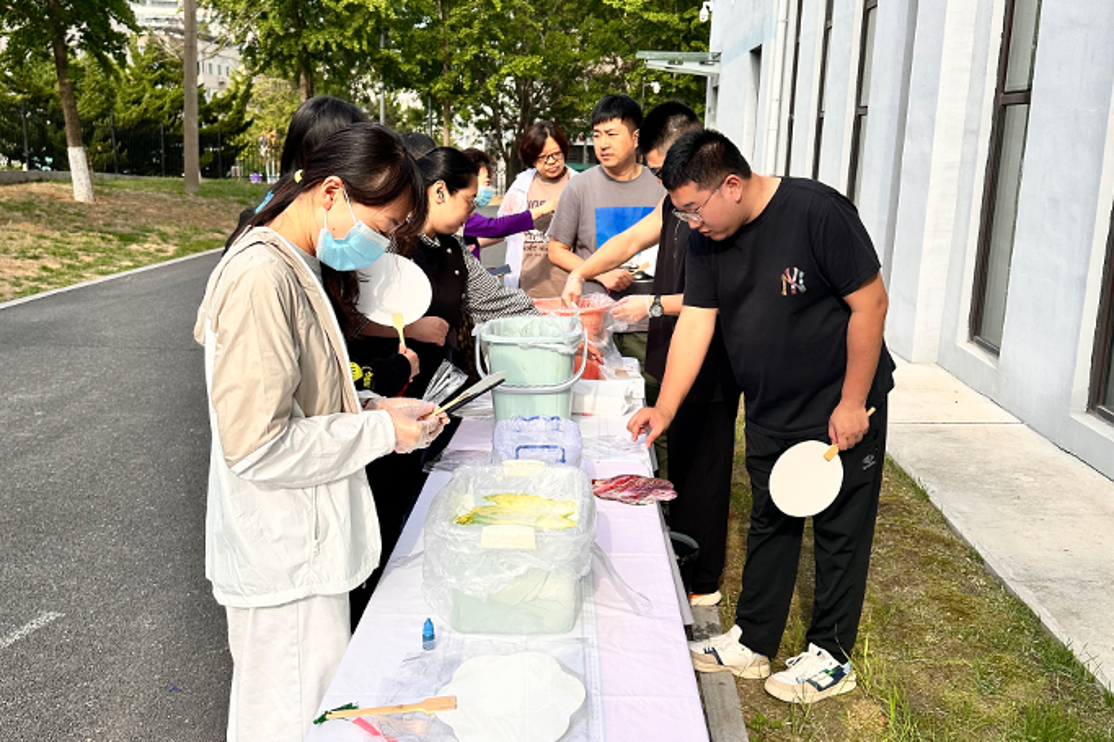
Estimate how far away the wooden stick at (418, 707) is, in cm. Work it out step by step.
Opposite edges: (326, 719), (457, 702)
Actual span ≈ 23.2 cm
Apparent span = √((457 - 326)² + (719 - 702)²) = 132 px
Focal length ≈ 970 px
Depth = focal length · actual span / apparent span = 970 · 23.2 / 132 = 170.5 cm
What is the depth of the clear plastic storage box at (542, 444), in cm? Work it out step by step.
Opposite edges: (492, 439), (582, 443)
Actual span ≈ 26.8 cm
Apparent span = √((582 - 492)² + (443 - 439)²) = 90 px
Depth = focal length · actual span / apparent span = 970 · 26.8 / 90 = 288.8 cm
